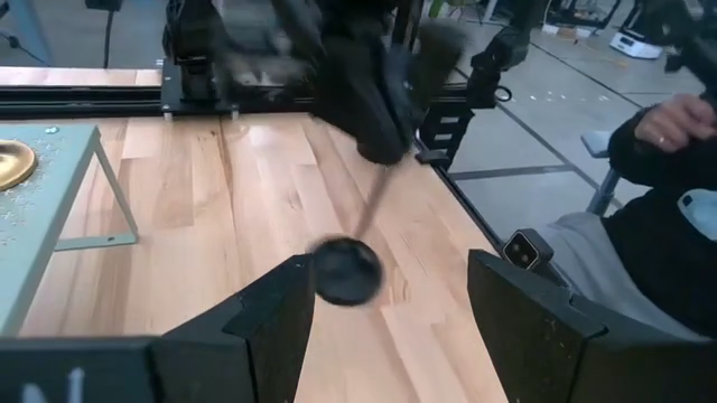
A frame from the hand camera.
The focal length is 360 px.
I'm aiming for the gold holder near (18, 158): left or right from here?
Confirmed: left.
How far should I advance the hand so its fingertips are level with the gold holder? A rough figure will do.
160 mm or so.
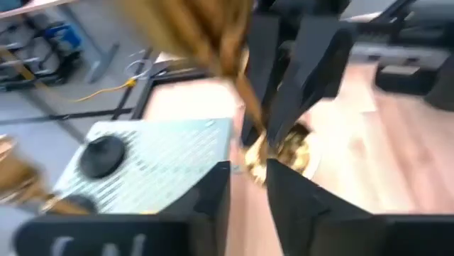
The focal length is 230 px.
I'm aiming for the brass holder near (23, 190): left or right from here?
Confirmed: left.
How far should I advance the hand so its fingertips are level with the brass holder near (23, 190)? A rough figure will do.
10 mm or so.
